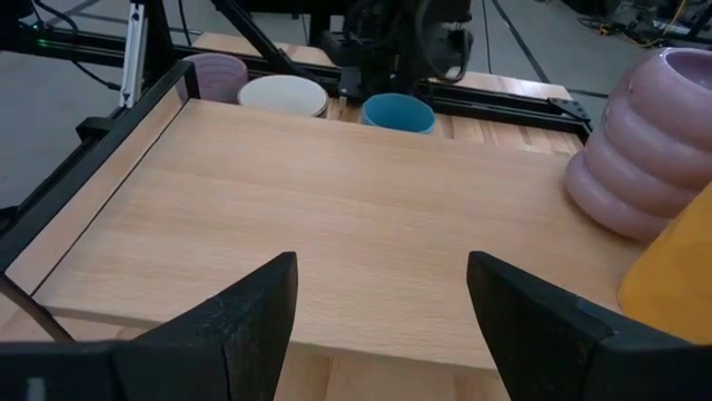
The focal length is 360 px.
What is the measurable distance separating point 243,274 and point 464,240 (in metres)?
0.143

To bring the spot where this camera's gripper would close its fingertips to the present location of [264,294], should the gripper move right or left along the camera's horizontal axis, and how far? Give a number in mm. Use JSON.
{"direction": "left", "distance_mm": 29}

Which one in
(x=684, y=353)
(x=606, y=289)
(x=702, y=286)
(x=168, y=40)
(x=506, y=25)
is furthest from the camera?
(x=506, y=25)

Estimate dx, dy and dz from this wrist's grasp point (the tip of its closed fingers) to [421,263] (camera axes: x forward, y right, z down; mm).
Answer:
(114, 31, 19)

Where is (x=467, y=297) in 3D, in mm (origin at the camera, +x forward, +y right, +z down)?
(211, 67, 56)

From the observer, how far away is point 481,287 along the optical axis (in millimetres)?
98

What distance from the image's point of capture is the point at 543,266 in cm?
23.5

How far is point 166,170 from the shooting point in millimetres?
247

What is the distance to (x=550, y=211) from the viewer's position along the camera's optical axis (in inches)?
10.81

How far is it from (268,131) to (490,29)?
3828 millimetres

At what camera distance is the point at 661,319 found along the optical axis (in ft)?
0.621

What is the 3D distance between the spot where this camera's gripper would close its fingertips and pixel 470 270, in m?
0.024

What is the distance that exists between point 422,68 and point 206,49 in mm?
463

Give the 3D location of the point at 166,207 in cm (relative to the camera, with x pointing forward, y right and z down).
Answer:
(22.5, -11.7, 0.3)

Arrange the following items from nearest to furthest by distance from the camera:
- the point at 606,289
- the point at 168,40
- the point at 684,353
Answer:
the point at 684,353
the point at 606,289
the point at 168,40

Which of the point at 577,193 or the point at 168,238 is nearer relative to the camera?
the point at 168,238

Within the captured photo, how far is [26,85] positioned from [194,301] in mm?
2613

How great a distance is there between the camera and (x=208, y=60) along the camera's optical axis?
1.441ft

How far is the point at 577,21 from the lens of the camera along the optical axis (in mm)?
4068

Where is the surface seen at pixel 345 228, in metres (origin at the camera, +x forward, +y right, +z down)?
(0.235, -0.005, 0.017)

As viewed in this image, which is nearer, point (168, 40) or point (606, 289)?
point (606, 289)

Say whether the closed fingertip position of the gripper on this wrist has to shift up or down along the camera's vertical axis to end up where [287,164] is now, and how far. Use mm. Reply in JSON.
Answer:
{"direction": "up", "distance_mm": 47}

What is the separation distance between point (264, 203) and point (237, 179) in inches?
1.14

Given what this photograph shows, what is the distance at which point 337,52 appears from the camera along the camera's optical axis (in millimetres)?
408

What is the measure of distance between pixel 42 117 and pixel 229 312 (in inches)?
94.48

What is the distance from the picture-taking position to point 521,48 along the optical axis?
323.0 centimetres

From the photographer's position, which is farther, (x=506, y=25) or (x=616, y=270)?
(x=506, y=25)
